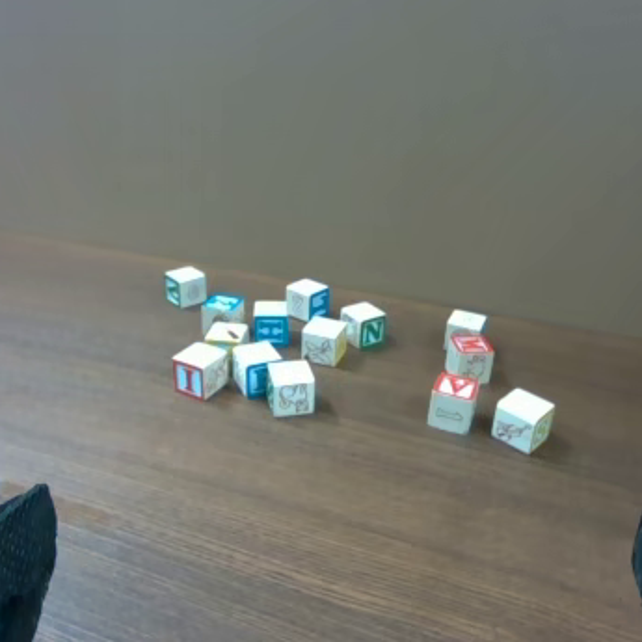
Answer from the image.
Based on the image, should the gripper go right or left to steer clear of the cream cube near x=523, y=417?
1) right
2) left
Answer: 2) left
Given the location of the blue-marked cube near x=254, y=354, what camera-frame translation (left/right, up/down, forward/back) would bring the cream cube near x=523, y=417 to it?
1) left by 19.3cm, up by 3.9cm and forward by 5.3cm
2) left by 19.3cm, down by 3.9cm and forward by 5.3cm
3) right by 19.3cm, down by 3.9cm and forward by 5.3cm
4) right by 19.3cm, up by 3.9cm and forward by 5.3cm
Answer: 1) left by 19.3cm, up by 3.9cm and forward by 5.3cm
